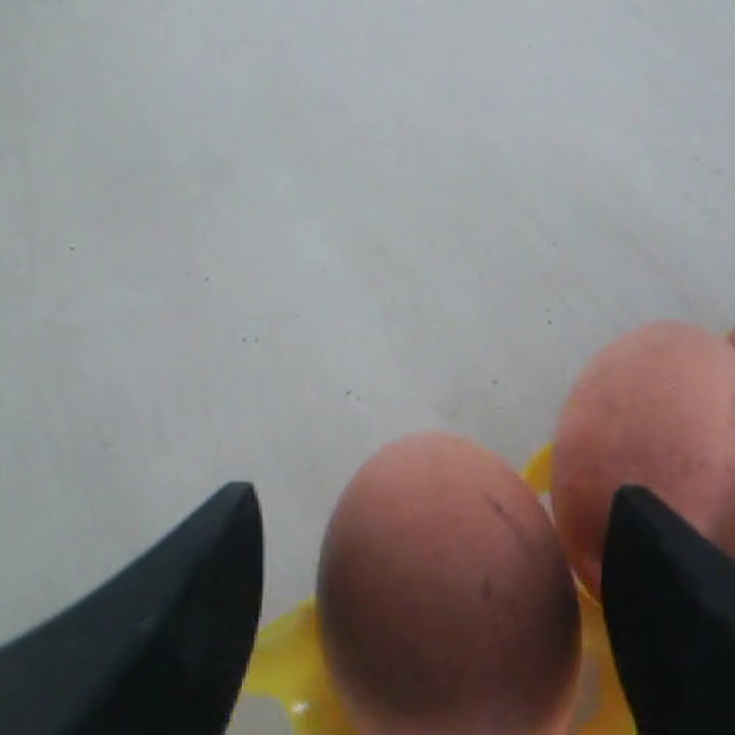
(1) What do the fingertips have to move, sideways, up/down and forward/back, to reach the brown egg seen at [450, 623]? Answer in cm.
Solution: right 0.2cm, down 0.1cm and back 1.9cm
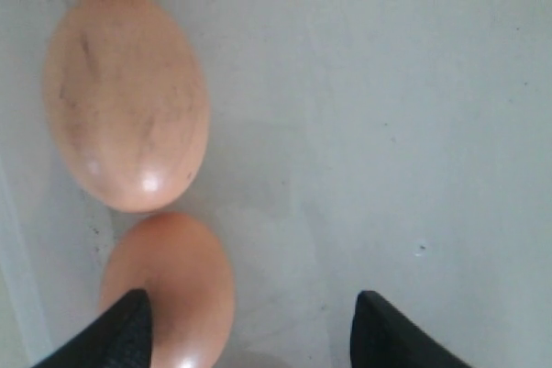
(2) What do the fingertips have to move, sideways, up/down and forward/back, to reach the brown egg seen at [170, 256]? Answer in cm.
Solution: left 2.5cm, up 1.0cm and forward 1.8cm
